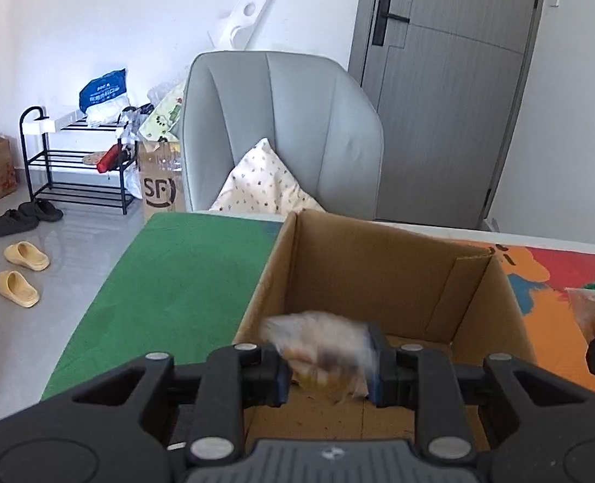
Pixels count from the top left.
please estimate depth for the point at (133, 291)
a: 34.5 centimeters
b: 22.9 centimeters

a: 34.5 centimeters

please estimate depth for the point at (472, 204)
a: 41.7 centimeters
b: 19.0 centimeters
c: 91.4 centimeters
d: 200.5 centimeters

d: 200.5 centimeters

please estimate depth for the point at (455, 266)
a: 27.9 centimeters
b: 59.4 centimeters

a: 27.9 centimeters

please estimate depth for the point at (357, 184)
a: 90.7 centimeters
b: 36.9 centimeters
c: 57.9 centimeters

a: 90.7 centimeters

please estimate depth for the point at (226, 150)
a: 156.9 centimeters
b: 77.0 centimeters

b: 77.0 centimeters

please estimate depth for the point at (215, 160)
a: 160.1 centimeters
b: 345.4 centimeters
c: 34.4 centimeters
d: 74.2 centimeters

d: 74.2 centimeters

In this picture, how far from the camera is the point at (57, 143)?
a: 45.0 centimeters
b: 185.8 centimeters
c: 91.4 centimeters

b: 185.8 centimeters

